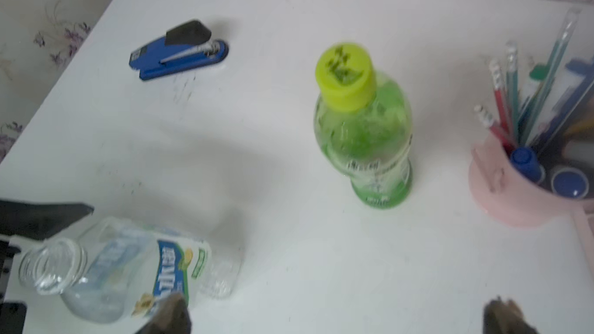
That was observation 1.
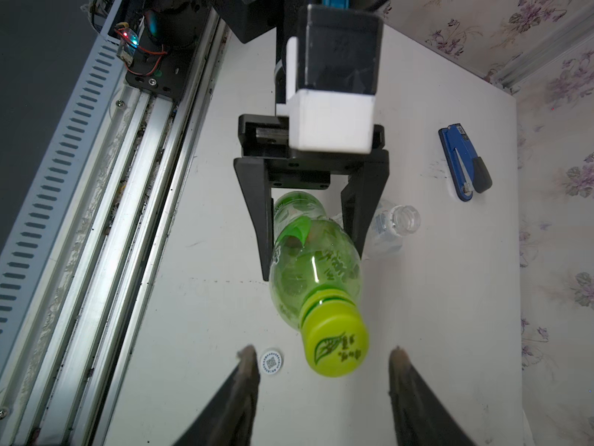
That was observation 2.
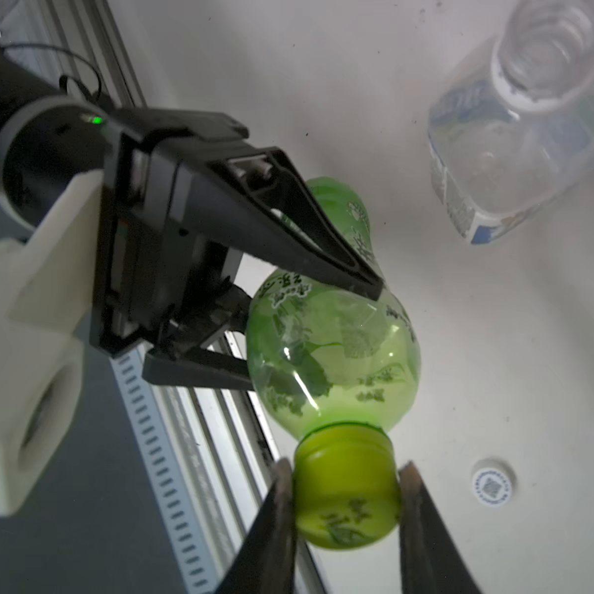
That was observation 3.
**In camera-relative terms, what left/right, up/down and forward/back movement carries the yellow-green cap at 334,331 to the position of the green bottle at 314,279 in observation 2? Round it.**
Left: 0 inches; up: 1 inch; forward: 1 inch.

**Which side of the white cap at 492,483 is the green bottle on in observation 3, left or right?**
Left.

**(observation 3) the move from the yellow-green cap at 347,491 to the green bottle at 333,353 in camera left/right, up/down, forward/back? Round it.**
Left: 0 inches; up: 1 inch; forward: 1 inch.

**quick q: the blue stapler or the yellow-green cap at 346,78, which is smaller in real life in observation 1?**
The yellow-green cap.

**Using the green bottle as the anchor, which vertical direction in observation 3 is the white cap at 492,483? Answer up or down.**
Down.

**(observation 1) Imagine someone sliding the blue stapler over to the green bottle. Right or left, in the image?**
Right.

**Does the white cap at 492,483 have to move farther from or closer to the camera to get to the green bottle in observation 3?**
Closer.

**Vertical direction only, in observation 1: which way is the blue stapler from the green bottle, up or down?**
Up.

